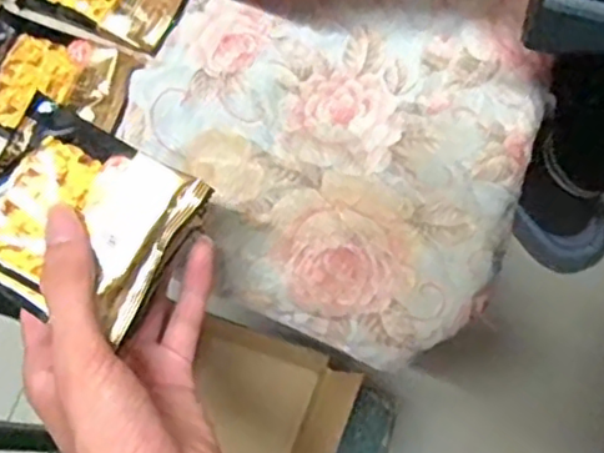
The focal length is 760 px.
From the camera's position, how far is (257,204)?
0.435 m

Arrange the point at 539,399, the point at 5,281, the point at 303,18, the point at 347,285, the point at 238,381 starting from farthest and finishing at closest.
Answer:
the point at 539,399 > the point at 238,381 > the point at 303,18 > the point at 347,285 > the point at 5,281

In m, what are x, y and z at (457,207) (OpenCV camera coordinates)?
(0.089, -0.011, 0.435)

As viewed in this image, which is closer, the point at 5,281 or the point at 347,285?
the point at 5,281

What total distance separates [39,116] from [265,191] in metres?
0.149

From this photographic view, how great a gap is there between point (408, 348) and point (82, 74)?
245 millimetres

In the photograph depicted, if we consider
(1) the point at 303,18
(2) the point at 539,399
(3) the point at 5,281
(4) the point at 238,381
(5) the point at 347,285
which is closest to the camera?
(3) the point at 5,281

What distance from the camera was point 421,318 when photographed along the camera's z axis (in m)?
0.422

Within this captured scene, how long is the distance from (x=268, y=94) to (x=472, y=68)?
124 millimetres

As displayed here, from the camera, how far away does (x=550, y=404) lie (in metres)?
0.876

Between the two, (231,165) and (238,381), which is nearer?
(231,165)

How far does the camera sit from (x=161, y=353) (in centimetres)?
35.9

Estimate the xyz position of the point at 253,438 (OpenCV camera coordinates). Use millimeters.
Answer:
(-38, 168, 600)

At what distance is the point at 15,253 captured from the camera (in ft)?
1.036

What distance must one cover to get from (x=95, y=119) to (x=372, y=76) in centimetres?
16.6

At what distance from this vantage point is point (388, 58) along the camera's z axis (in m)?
0.463

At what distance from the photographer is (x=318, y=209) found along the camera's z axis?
0.434 metres

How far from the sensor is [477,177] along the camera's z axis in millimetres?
442

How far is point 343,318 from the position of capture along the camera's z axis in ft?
1.393

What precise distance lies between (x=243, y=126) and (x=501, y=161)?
15.3 centimetres

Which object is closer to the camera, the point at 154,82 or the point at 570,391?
the point at 154,82

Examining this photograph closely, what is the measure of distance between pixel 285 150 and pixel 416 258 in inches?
3.91

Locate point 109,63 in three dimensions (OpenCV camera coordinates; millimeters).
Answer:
(-112, -95, 440)
